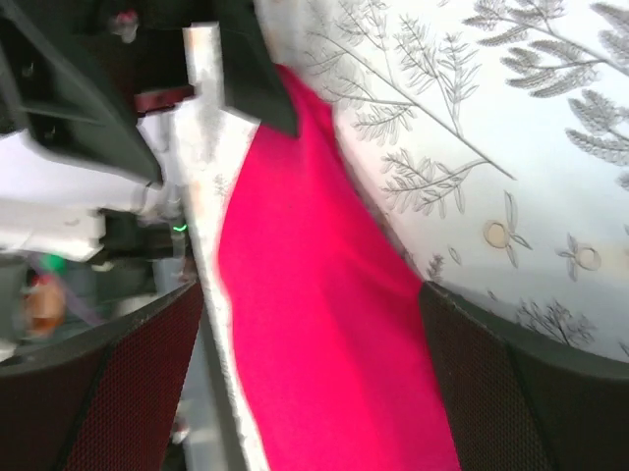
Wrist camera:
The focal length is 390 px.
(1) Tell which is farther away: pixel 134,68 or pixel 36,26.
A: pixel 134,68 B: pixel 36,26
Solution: A
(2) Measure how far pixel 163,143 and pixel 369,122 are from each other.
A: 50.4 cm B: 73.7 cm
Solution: B
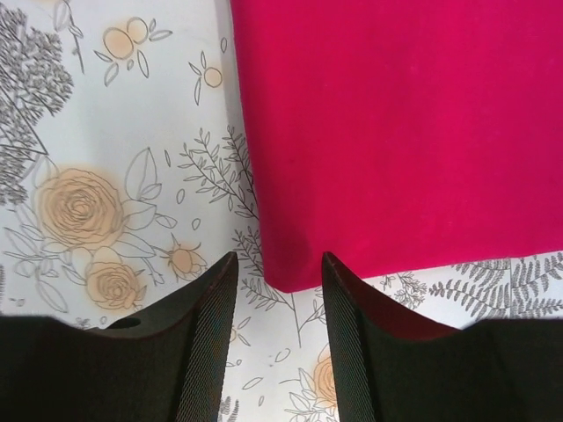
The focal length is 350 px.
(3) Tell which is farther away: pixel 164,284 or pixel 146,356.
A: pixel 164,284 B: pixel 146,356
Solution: A
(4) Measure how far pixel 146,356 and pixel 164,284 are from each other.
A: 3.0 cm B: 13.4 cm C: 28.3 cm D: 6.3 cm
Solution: B
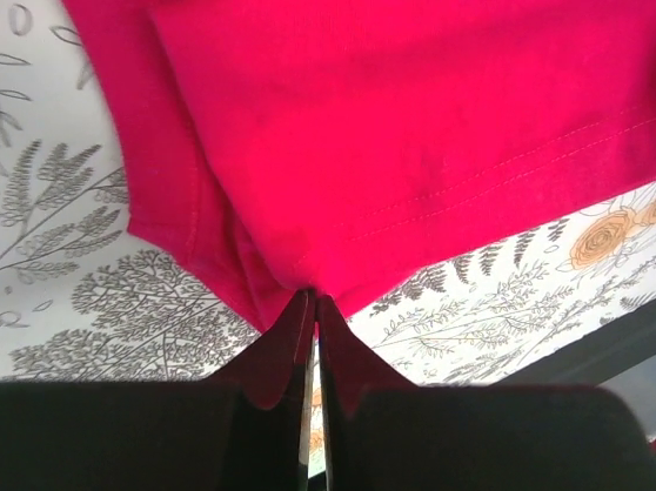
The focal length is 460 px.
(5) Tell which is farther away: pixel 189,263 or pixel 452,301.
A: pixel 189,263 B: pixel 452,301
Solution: B
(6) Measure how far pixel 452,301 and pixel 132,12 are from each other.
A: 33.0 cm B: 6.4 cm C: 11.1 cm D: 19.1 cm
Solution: D
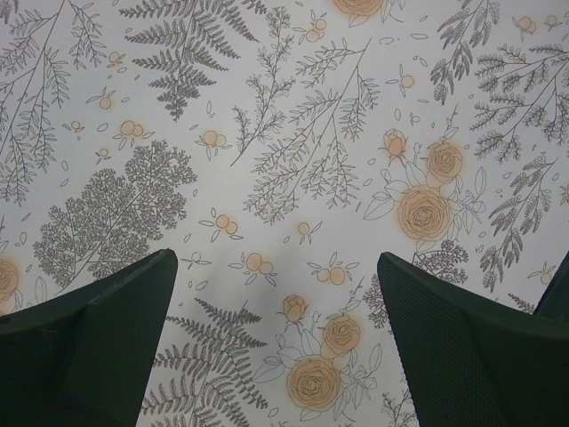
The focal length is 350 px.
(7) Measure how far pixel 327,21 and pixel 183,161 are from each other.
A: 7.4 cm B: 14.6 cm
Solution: B
